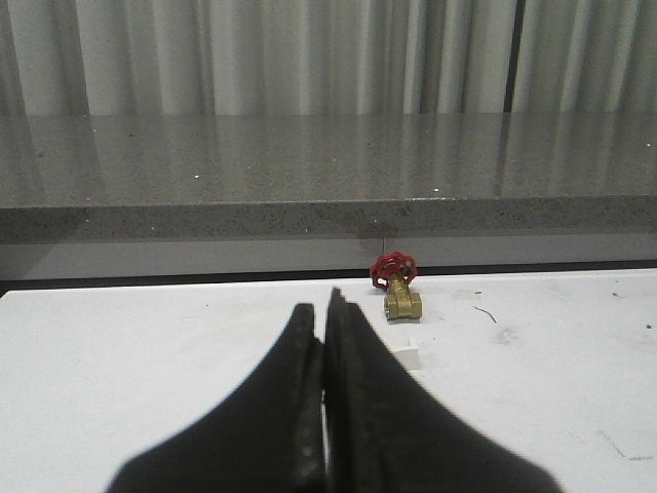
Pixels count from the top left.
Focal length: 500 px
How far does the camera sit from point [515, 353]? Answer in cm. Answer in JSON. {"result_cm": 45}
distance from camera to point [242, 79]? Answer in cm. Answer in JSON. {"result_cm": 109}
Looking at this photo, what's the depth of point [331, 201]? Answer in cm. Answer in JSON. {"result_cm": 56}
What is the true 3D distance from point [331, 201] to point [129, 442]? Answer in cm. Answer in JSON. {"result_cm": 30}
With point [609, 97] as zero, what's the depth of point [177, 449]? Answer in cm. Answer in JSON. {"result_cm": -113}
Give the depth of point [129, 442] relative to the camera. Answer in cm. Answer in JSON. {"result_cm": 35}
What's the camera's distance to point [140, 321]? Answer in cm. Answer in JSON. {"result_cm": 50}
